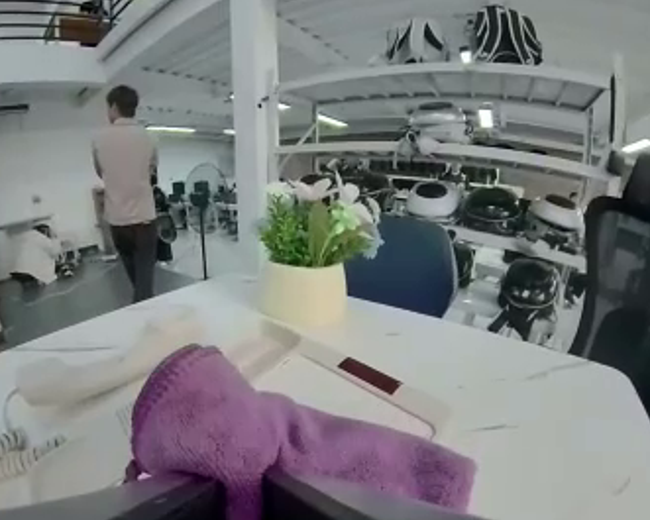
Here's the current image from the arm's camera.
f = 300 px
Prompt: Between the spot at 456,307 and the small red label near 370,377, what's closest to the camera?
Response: The small red label near 370,377.

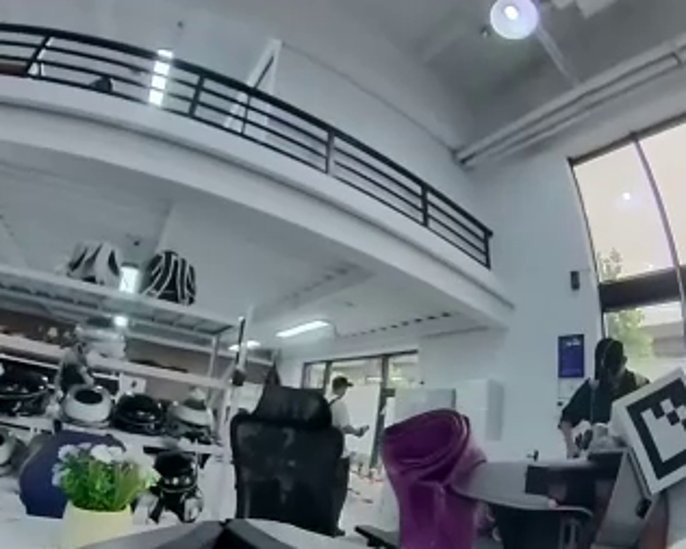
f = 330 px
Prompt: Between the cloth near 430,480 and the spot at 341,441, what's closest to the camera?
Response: The cloth near 430,480.

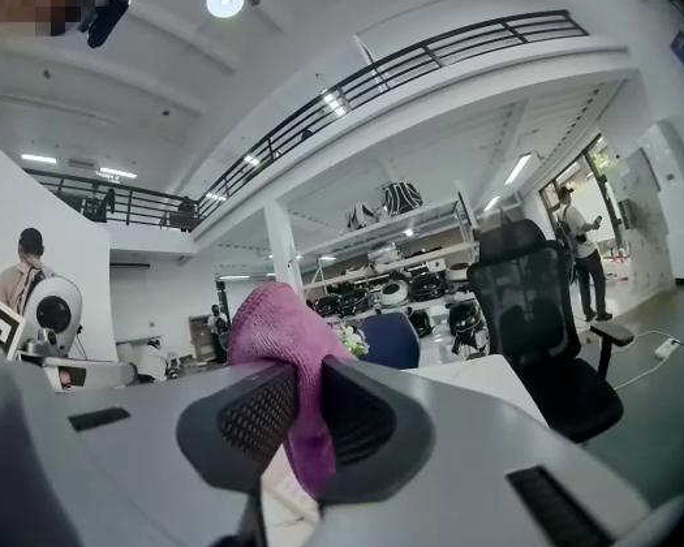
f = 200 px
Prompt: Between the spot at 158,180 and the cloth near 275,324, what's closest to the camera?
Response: The cloth near 275,324.

